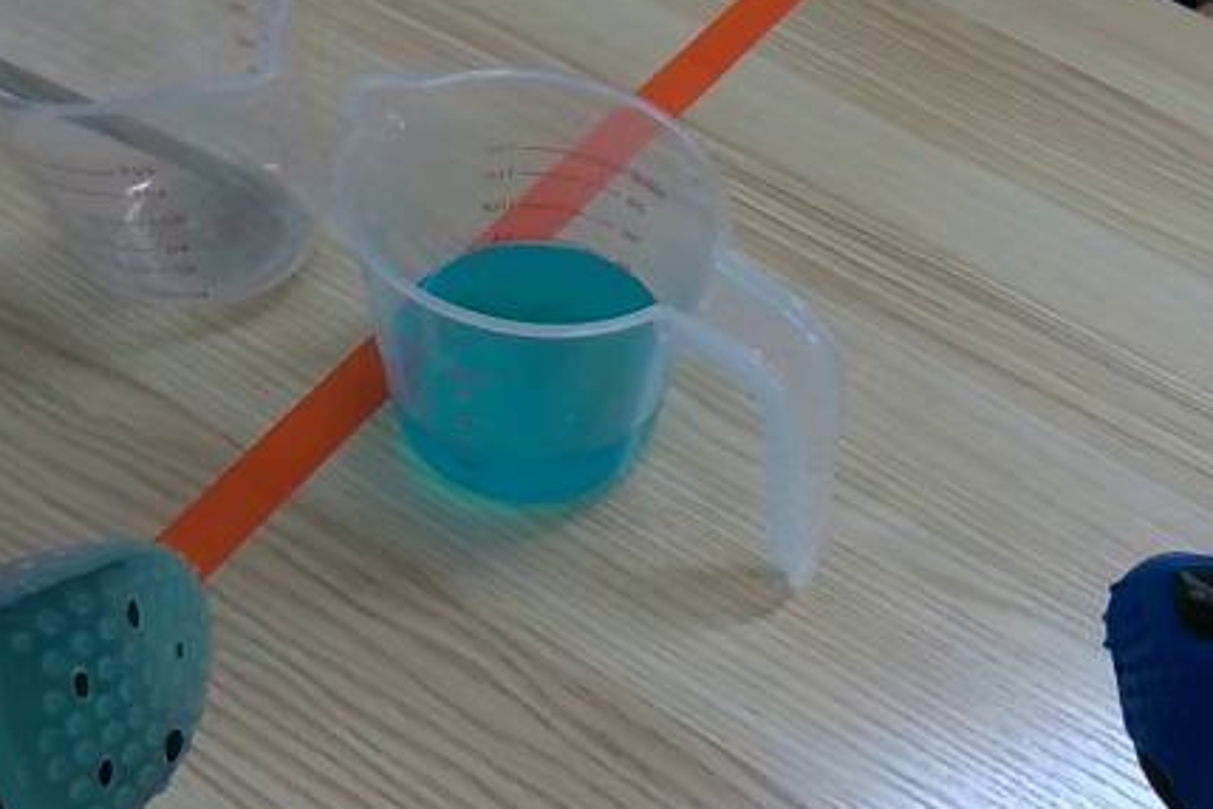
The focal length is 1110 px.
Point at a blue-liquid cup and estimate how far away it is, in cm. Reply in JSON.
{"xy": [532, 219], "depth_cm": 32.1}
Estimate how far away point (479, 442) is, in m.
0.293
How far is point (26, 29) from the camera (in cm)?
30.6
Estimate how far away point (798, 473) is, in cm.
29.4
